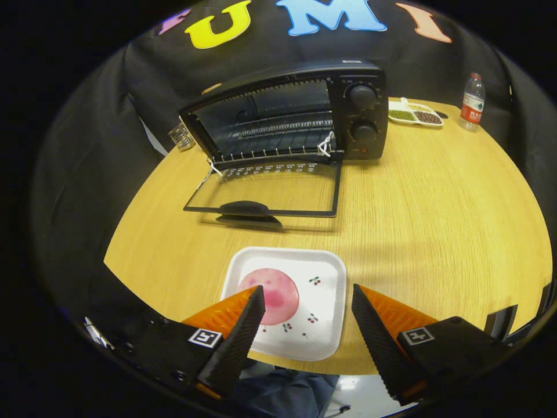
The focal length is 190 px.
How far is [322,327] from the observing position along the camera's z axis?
0.166 m

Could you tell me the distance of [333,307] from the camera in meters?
0.176

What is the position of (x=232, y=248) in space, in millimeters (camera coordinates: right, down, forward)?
(-70, 67, 274)

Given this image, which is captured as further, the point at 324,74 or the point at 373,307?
the point at 324,74

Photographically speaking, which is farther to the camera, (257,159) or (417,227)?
(257,159)

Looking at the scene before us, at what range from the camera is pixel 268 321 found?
0.186 m

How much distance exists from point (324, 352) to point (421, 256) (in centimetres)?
17.3

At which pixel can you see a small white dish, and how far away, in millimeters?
(415, 113), 345 millimeters

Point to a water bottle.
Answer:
(473,101)

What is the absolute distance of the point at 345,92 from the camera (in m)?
0.186

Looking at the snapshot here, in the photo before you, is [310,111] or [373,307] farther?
[310,111]

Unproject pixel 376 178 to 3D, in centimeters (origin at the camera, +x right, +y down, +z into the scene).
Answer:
(15.2, -5.7, 26.8)

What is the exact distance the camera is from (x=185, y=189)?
43.1 centimetres

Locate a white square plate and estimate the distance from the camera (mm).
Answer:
[317,325], 169 mm

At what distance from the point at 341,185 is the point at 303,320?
22.4 centimetres

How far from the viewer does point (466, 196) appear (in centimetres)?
18.5

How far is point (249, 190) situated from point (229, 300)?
0.809ft

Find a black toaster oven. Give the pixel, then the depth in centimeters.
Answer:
(306, 113), 38.9 centimeters

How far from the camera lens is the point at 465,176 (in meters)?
0.203

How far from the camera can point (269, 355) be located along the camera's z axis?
162mm

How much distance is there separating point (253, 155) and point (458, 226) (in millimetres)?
345
